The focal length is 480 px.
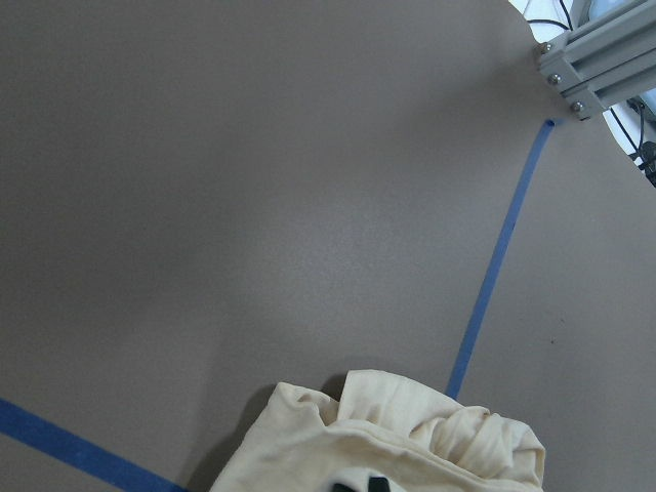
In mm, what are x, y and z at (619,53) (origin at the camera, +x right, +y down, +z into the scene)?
(211, -141, 344)

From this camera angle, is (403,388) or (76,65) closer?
(76,65)

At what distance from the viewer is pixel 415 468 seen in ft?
0.749

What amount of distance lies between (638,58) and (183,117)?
32.1 cm

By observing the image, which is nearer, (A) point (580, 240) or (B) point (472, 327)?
(B) point (472, 327)

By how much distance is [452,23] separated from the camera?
34.0cm

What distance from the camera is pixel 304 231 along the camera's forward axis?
0.251 meters

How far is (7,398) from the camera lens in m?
0.174

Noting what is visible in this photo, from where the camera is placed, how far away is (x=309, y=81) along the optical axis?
0.268 metres

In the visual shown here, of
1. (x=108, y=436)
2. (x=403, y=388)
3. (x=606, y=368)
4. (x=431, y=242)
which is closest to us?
(x=108, y=436)

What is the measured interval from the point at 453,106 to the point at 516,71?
83 millimetres

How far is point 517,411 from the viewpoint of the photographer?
0.310m

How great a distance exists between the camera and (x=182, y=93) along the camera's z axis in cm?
22.9

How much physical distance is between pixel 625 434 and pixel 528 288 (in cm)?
15.0

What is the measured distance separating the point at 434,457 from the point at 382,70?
8.82 inches

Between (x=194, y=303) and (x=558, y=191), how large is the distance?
29.6 cm

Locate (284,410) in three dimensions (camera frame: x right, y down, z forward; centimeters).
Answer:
(-1.9, 7.1, 21.0)

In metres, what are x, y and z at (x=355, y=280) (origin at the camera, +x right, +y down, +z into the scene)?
(0.015, 0.017, 0.262)

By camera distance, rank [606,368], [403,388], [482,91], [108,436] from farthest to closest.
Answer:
1. [606,368]
2. [482,91]
3. [403,388]
4. [108,436]

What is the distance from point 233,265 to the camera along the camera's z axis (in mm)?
227

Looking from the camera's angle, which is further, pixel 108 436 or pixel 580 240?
pixel 580 240

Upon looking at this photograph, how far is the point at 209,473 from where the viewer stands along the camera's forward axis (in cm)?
20.5

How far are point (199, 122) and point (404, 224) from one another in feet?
0.428
